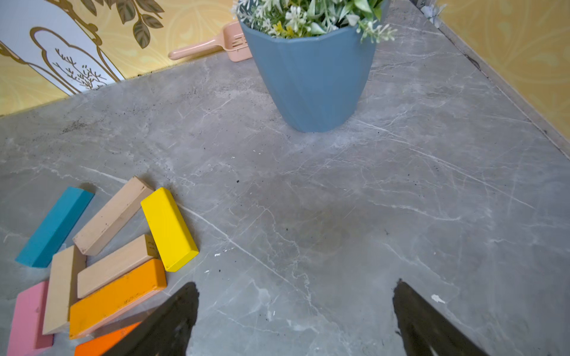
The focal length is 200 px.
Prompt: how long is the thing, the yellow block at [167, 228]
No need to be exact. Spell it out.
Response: ninety-two millimetres

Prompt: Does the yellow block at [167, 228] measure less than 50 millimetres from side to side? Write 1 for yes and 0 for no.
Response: 1

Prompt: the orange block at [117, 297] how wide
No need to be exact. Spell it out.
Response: thirty-three millimetres

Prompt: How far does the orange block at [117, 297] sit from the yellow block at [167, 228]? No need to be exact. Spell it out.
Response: seventy-four millimetres

